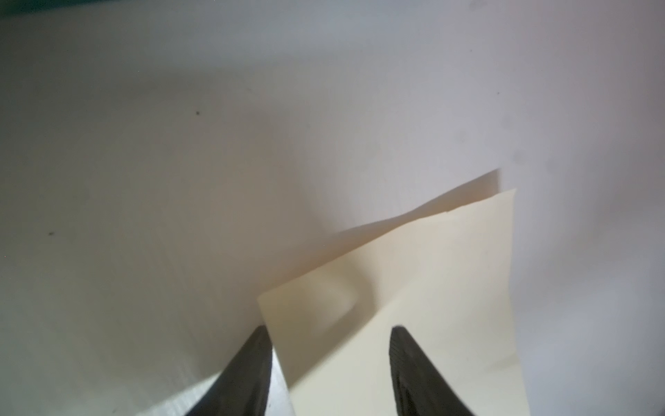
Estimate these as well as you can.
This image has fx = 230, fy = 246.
- What depth does the camera see pixel (177, 167) at? Roughly is fine.
- 80 millimeters.
- Please report the distance between the lens and pixel (550, 56). Roughly is fine.
- 133 millimeters.
- Tell me: pixel (465, 266) or pixel (109, 319), which is nearer the camera?
- Pixel (109, 319).
- Guess how far pixel (86, 296) is from the lens. Roughly is fine.
- 76 millimeters.
- What's the distance between pixel (177, 167) and pixel (550, 56)? Roughly is fine.
- 198 millimeters.
- In this picture, how far from the camera is pixel (76, 37)? Roughly is fine.
- 67 millimeters.
- Along the viewing direction, how far away is pixel (256, 313)? Roughly is fine.
- 96 millimeters.
